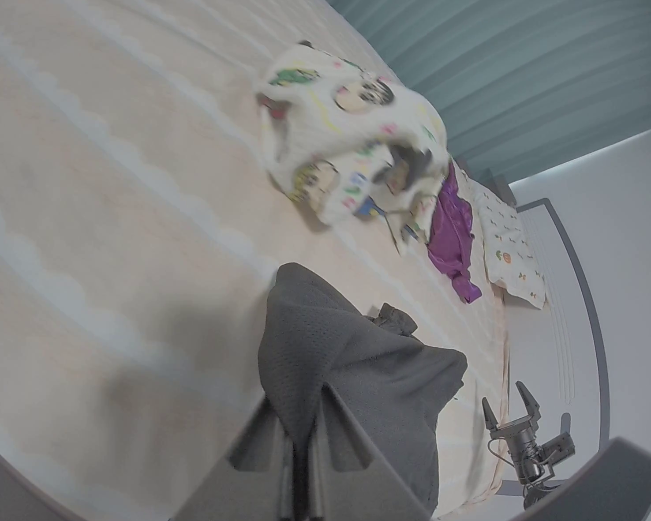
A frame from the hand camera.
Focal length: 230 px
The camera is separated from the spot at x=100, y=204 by 79 millimeters.
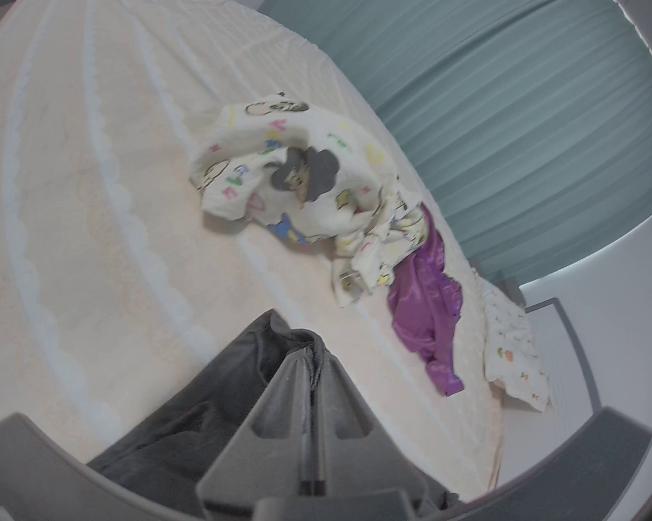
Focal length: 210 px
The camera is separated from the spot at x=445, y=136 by 1147 millimeters.
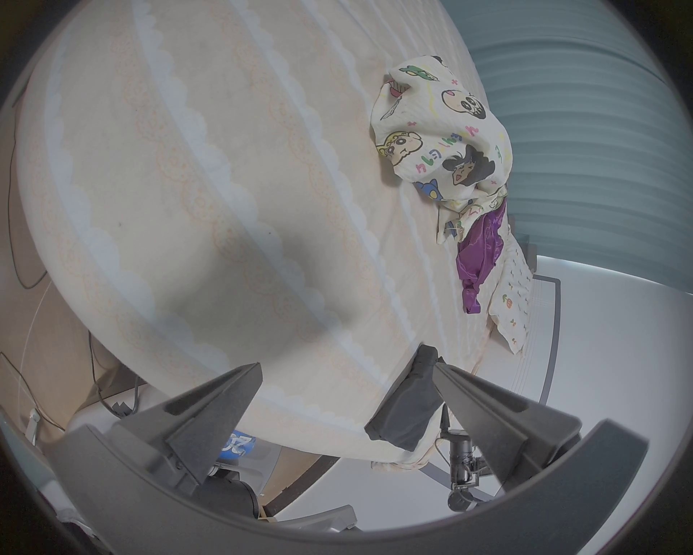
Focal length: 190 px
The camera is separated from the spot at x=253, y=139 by 93 millimeters.
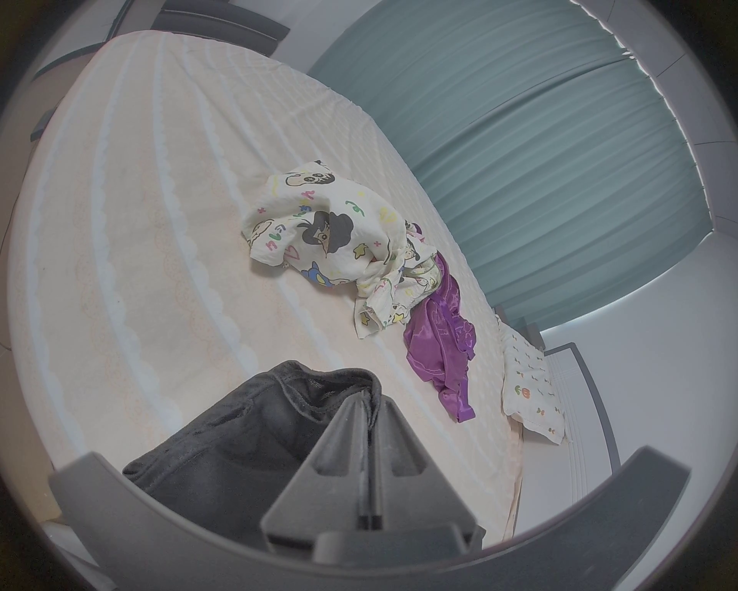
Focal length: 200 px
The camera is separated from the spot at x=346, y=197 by 177 millimeters.
